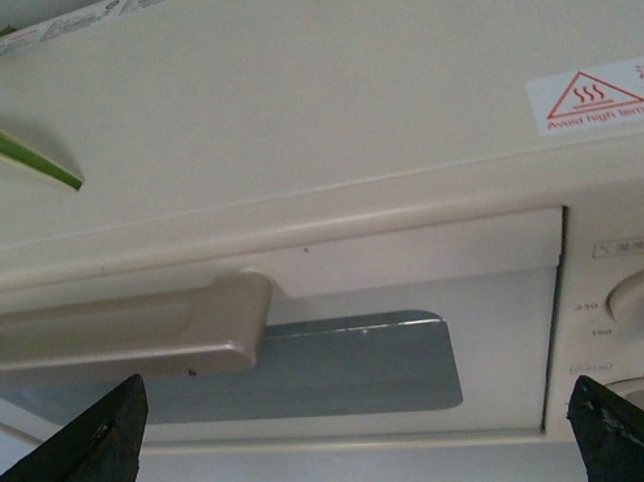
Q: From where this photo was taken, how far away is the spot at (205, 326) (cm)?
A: 13.6 centimetres
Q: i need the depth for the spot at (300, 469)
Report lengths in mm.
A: 297 millimetres
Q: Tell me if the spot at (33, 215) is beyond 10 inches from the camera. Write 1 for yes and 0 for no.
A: 0
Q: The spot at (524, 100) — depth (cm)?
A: 13.7 centimetres
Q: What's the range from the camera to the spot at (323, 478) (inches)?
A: 11.4 inches
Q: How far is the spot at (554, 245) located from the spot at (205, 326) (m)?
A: 0.091 metres
